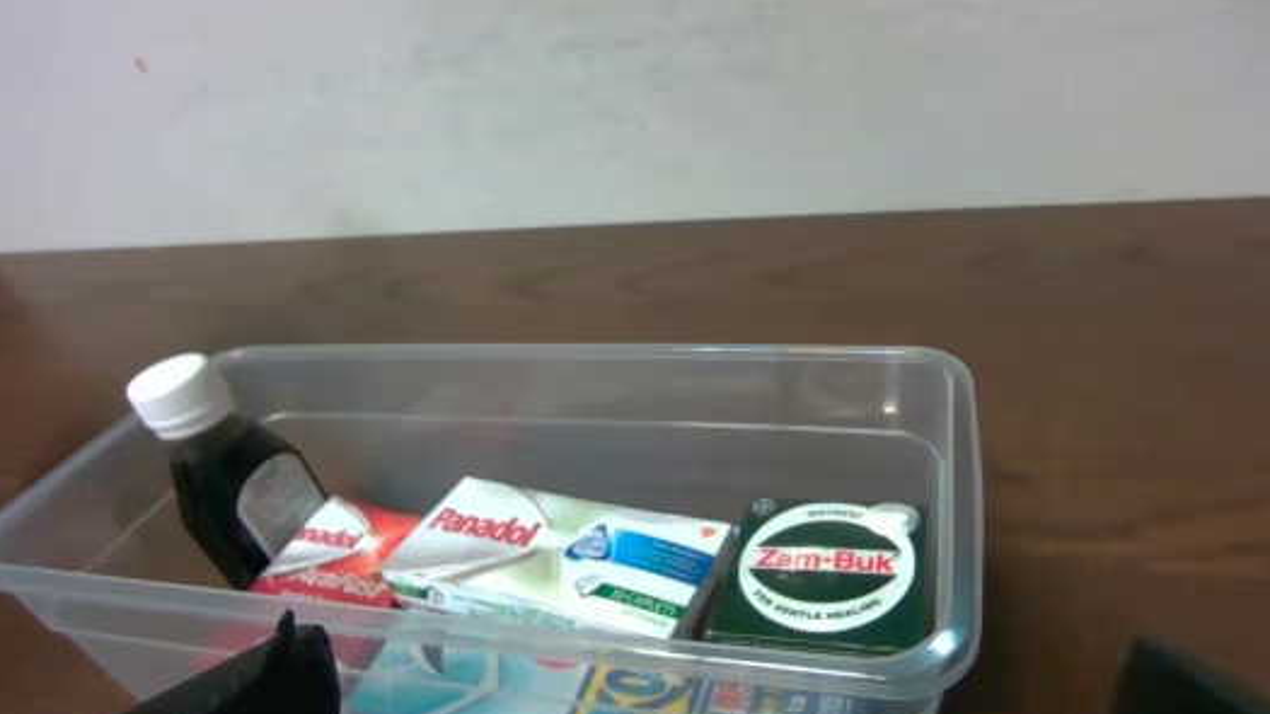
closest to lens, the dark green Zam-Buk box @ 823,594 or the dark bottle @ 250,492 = dark green Zam-Buk box
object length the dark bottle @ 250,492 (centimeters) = 8
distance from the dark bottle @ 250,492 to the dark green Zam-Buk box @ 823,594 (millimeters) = 235
